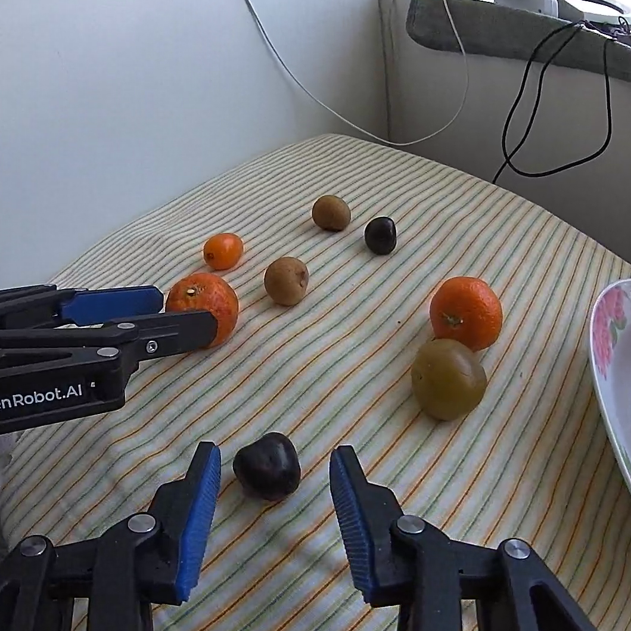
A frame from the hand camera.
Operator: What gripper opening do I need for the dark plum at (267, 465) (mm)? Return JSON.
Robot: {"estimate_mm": 24}
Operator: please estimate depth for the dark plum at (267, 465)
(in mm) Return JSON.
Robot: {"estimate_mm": 128}
